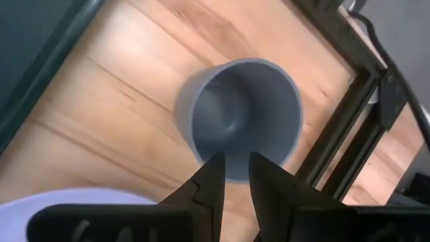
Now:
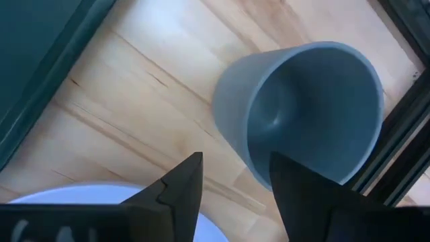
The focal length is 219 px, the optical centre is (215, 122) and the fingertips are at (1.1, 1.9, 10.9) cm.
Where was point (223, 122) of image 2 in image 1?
[182, 127]
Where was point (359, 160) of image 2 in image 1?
[288, 152]
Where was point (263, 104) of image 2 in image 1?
[220, 111]
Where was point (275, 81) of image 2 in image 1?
[228, 91]
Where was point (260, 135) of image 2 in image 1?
[219, 138]
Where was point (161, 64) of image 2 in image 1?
[128, 81]
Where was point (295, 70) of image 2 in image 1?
[243, 80]
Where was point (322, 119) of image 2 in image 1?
[266, 119]
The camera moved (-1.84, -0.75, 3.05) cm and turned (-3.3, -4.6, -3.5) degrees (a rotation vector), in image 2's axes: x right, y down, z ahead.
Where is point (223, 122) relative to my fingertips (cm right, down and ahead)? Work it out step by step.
Match in image 1: (182, 127)
Lens distortion: small
Without the rotation = (182, 127) rotated by (3.3, 4.6, 3.5) degrees = (200, 113)
Shift in x = 200 − 223 = -23 px
Pixels from centre = 200 − 215 = -15 px
Depth = (focal length × move right − pixels from centre × move ahead) ÷ shift = (219 × (-1.84) − (-15) × 3.05) ÷ (-23) = (-402.96 − (-45.75)) ÷ (-23) = -357.21 ÷ (-23) = 15.5 cm
Right of the camera = (x − centre x) × depth ÷ focal length = (223 − 215) × 15.5 ÷ 219 = 0.6 cm
Down from the camera = (y − centre y) × depth ÷ focal length = (122 − 122) × 15.5 ÷ 219 = 0.0 cm
Offset = (right, down, depth) − fingertips = (0.6, 0.0, 15.5) − (1.1, 1.9, 10.9) = (-0.5, -1.9, 4.6) cm
Between the fingers? no
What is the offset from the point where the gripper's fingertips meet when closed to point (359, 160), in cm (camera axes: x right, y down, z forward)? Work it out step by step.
Match in image 1: (288, 152)
Lens distortion: small
Without the rotation = (288, 152) rotated by (3.3, 4.6, 3.5) degrees = (306, 145)
Shift in x = 306 − 359 = -53 px
Pixels from centre = 306 − 215 = 91 px
Depth = (focal length × move right − pixels from centre × move ahead) ÷ shift = (219 × (-1.84) − 91 × 3.05) ÷ (-53) = (-402.96 − 277.55) ÷ (-53) = -680.51 ÷ (-53) = 12.8 cm
Right of the camera = (x − centre x) × depth ÷ focal length = (359 − 215) × 12.8 ÷ 219 = 8.4 cm
Down from the camera = (y − centre y) × depth ÷ focal length = (160 − 122) × 12.8 ÷ 219 = 2.2 cm
Offset = (right, down, depth) − fingertips = (8.4, 2.2, 12.8) − (1.1, 1.9, 10.9) = (7.3, 0.3, 1.9) cm
Between the fingers? no
